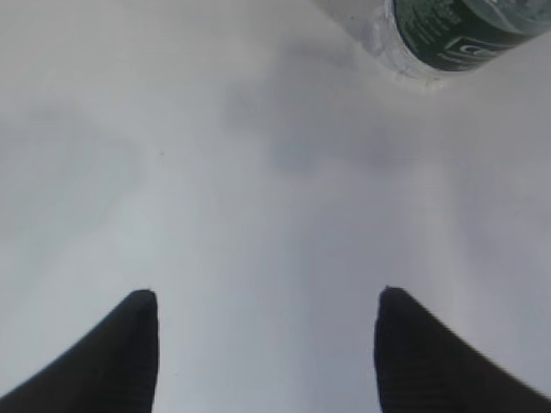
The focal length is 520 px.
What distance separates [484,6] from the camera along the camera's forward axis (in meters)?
0.180

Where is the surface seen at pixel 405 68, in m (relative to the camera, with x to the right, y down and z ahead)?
(0.063, -0.067, 0.251)

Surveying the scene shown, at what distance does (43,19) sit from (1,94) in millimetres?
40

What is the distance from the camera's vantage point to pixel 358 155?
0.260m

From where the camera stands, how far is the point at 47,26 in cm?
24.0

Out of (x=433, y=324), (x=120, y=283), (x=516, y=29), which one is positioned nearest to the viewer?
(x=433, y=324)

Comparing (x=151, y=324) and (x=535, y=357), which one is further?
(x=535, y=357)

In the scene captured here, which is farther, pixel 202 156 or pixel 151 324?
pixel 202 156

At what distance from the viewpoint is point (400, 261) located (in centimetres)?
26.2

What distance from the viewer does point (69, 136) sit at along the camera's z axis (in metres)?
0.242

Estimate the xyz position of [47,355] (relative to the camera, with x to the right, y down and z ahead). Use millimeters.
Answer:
(-106, 69, 240)

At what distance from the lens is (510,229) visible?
10.61 inches

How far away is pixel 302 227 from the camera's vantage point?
0.839ft

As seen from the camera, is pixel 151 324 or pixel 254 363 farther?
pixel 254 363

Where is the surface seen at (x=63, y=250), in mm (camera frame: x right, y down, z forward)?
(-99, 21, 241)

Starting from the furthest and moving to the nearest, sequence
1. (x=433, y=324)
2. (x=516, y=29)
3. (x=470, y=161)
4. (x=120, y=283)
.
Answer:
1. (x=470, y=161)
2. (x=120, y=283)
3. (x=516, y=29)
4. (x=433, y=324)

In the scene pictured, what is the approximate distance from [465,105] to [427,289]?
9.5 cm

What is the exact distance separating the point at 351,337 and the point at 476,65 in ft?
0.456

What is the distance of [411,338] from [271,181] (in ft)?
0.537

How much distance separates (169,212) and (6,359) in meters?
0.100

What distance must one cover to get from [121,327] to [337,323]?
0.174 m

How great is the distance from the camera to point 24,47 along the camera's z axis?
9.41 inches

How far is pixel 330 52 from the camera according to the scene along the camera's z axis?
0.258 metres
